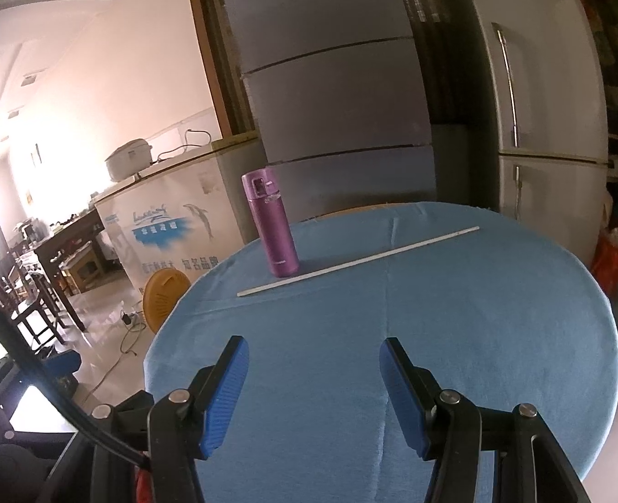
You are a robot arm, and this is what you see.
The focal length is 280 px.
Input: Could you estimate how far the spot at pixel (x=274, y=394) is from the camera (metres)? Round it.
Output: 0.3 meters.
Input: which is deeper the spot at pixel (x=503, y=221) or the spot at pixel (x=207, y=436)
Output: The spot at pixel (x=503, y=221).
Input: Which one's further back, the spot at pixel (x=224, y=252) or the spot at pixel (x=157, y=125)?
Output: The spot at pixel (x=157, y=125).
Input: Tell me the distance from the viewpoint to the spot at pixel (x=205, y=48). (in metres) Round it.
Output: 1.3 meters.
Input: How far does the spot at pixel (x=245, y=107) lie from the point of view of this shot (metres)? Round it.
Output: 1.6 meters.
Input: Estimate how far the spot at pixel (x=503, y=221) lies from the spot at pixel (x=274, y=394) in the physical scene. (in metres) Round it.
Output: 0.6 meters.
Input: Kindly provide the distance between the spot at pixel (x=245, y=107) and the spot at pixel (x=205, y=48). (in metres) Round it.
Output: 0.5 meters.
